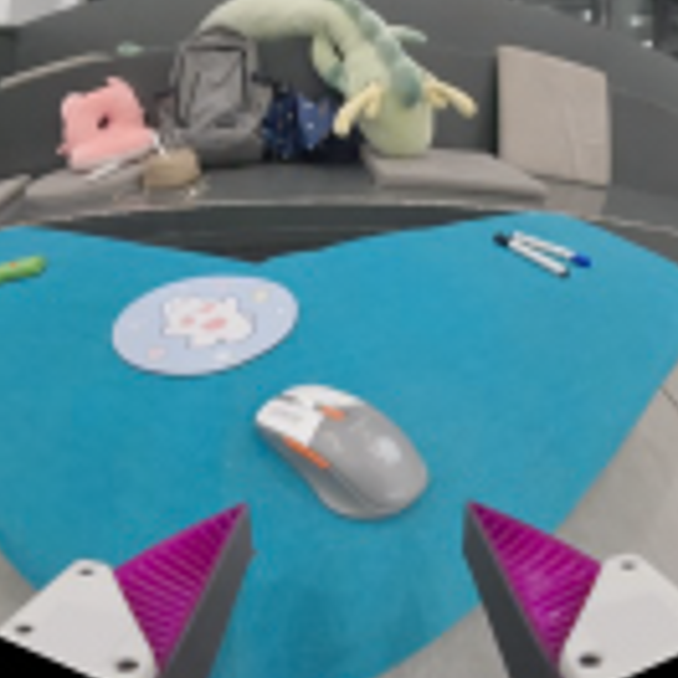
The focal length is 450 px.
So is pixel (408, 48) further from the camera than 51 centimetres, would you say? yes
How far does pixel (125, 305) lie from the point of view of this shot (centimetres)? It's 49.4 centimetres away.
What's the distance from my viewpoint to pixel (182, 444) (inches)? Depth: 12.3 inches.
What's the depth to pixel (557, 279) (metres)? 0.592 metres.
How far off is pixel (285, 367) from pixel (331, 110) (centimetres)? Looks like 105.8 centimetres.
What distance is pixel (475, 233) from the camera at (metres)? The camera is 0.749 metres from pixel (475, 233).
